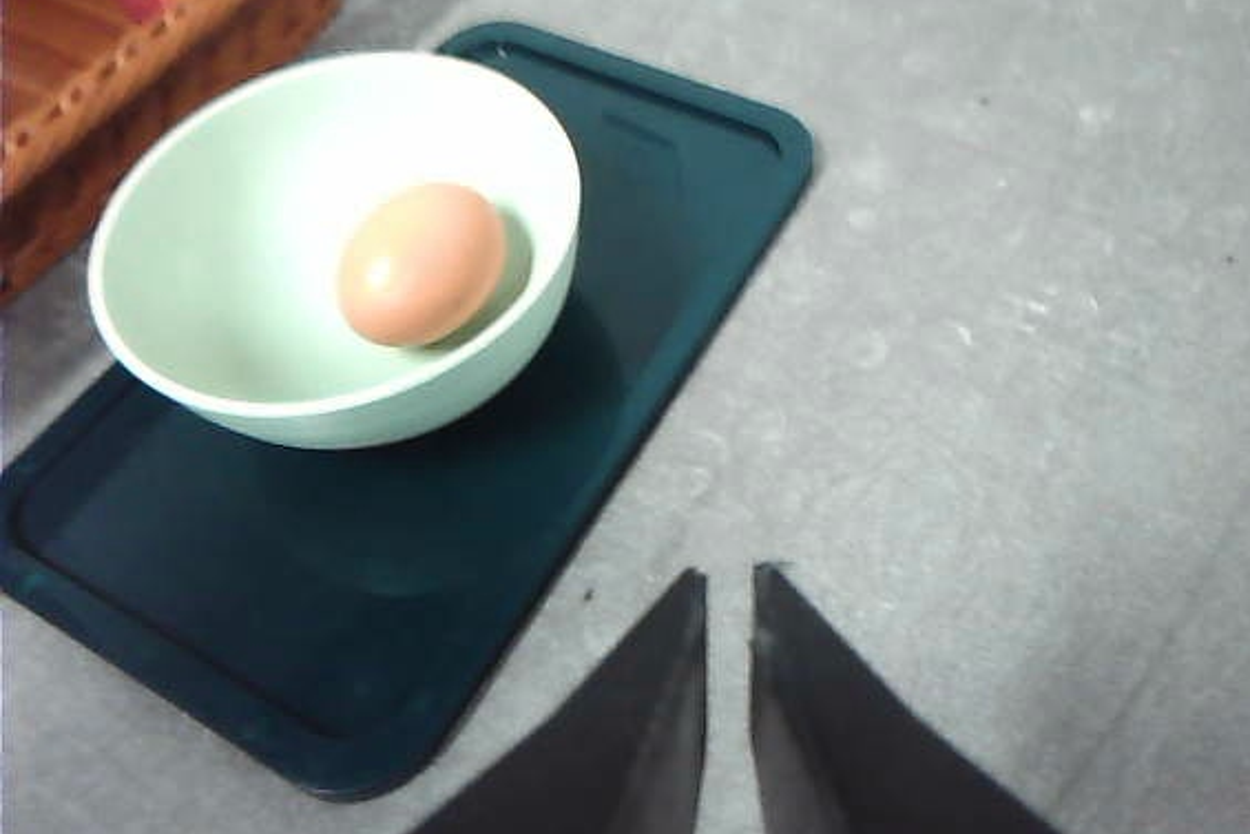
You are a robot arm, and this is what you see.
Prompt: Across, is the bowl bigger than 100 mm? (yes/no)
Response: Yes.

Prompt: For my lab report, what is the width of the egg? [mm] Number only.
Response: 52

